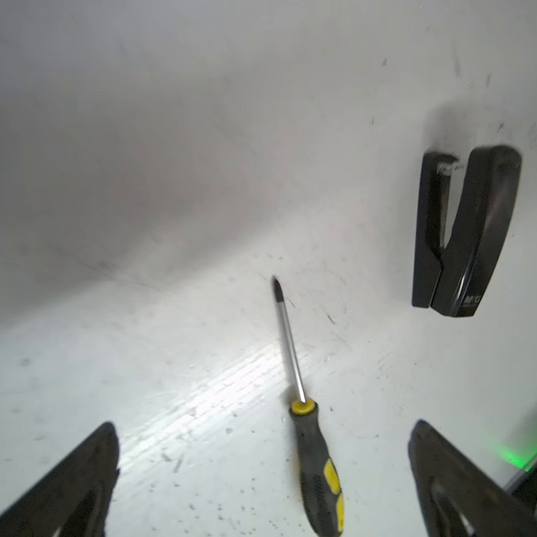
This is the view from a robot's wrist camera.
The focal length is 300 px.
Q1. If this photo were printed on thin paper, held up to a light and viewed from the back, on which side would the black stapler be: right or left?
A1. left

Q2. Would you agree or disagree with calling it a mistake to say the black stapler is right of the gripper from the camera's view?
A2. disagree

